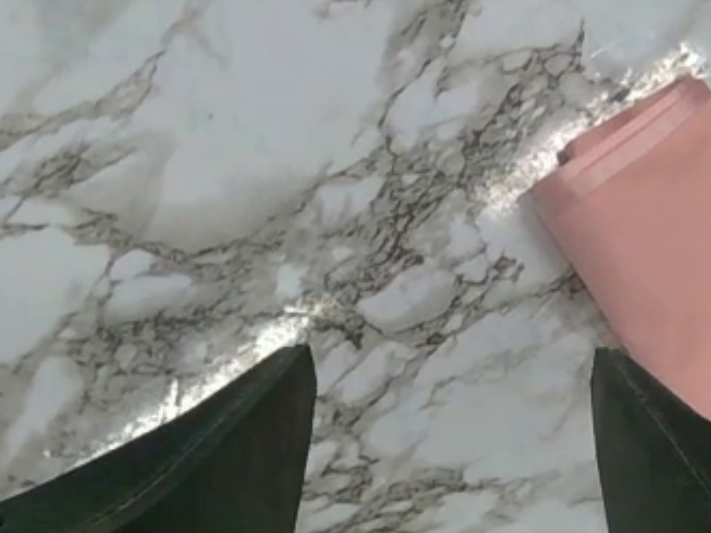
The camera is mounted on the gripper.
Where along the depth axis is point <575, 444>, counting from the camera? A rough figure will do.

approximately 13 inches

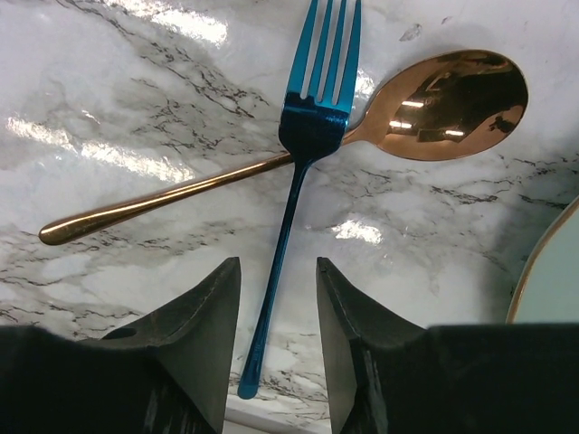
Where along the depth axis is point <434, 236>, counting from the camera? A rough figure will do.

approximately 7 inches

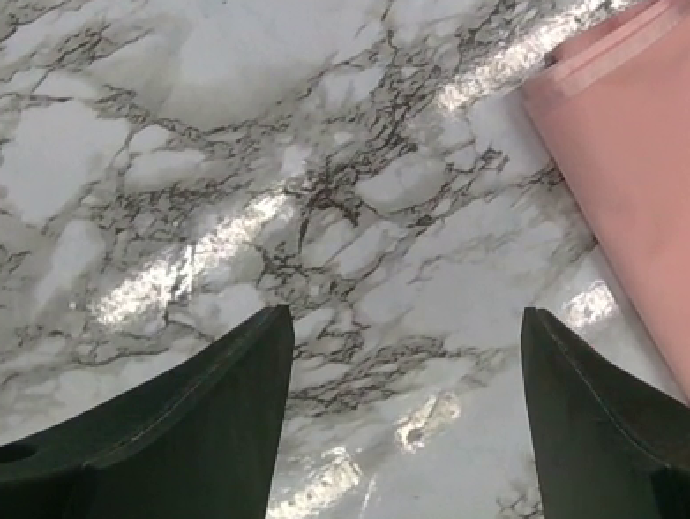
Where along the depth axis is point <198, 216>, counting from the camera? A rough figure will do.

approximately 12 inches

